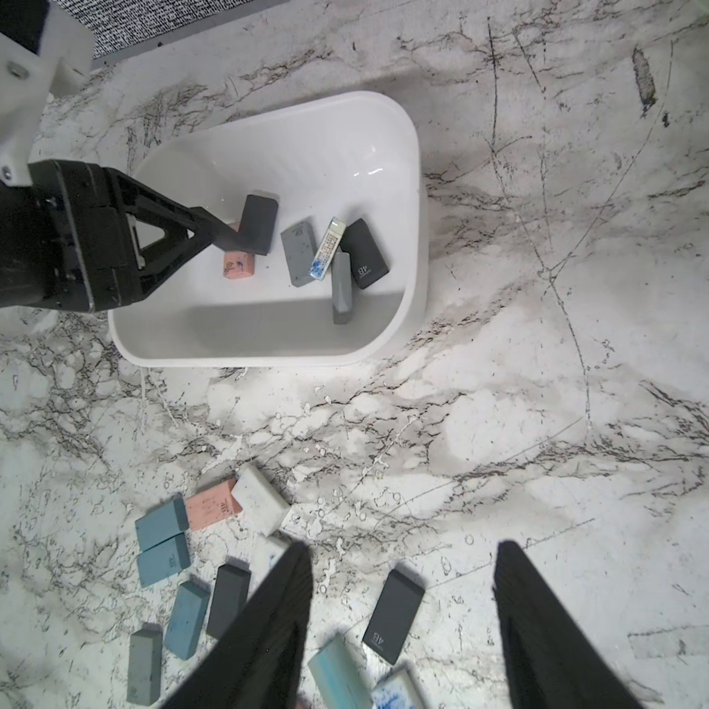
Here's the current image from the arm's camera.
> Is the blue eraser at <185, 624> left or right of the robot hand?
[a] right [b] left
[b]
> In the tool frame, what's the up-or-down component of the offset to the black eraser at <398, 601> from the tool axis?
[a] 167 millimeters down [b] 167 millimeters up
[a]
> how far ahead along the gripper direction is the black eraser at <398, 601>
[a] 98 millimeters [b] 324 millimeters [c] 179 millimeters [d] 54 millimeters
[a]
